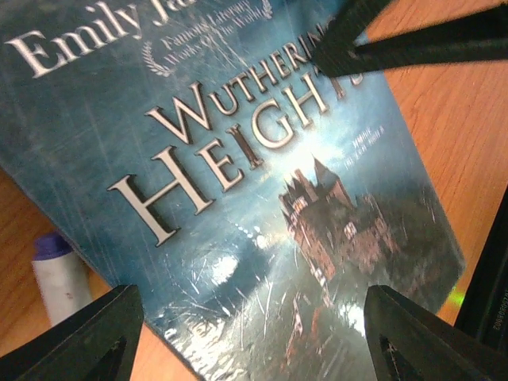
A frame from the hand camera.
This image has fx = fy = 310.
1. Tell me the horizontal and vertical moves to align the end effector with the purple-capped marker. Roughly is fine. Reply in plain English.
Shift 6 cm left and 1 cm up.
